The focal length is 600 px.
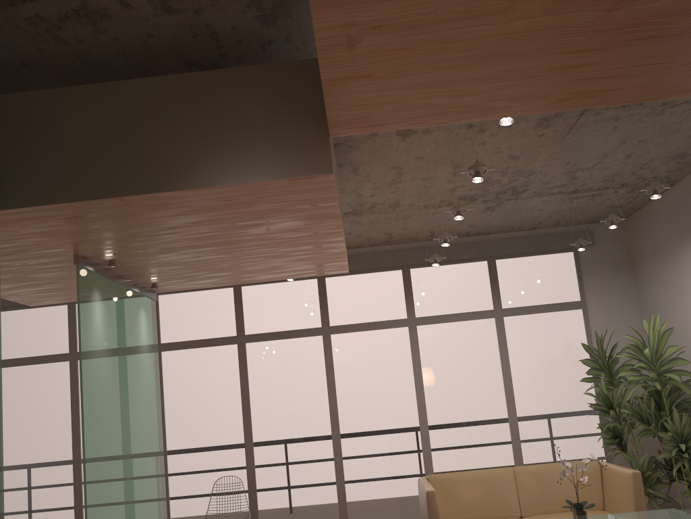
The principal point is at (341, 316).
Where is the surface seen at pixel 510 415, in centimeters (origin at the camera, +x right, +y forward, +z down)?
(194, 683, 113)

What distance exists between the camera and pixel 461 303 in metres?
7.04

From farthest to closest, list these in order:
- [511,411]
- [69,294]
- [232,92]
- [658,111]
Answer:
[511,411] > [69,294] > [658,111] > [232,92]

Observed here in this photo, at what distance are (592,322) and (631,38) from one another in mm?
5232

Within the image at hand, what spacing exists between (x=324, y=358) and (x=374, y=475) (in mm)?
1456

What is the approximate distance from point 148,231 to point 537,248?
16.6ft

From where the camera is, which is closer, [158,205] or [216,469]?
[158,205]

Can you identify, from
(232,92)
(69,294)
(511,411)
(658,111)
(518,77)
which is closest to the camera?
(518,77)

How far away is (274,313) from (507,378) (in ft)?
9.30

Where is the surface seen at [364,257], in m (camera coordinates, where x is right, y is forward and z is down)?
(0.27, 7.12, -0.72)

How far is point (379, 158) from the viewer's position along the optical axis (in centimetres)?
455

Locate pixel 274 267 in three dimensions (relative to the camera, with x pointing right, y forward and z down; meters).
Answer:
(-0.50, 4.42, -0.37)

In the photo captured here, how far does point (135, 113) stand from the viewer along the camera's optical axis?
9.18 ft

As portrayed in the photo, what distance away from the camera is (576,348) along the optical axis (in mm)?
6902

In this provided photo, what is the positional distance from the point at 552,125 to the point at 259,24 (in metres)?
2.38

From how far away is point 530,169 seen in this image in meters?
5.10

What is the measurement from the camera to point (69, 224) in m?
3.05

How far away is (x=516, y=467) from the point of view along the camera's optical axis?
5598 millimetres

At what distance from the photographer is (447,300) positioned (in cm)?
705

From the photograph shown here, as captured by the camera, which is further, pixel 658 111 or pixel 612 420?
pixel 612 420

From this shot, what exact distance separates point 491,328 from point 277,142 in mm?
4795

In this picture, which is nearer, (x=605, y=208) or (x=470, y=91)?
(x=470, y=91)

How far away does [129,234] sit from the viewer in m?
3.31
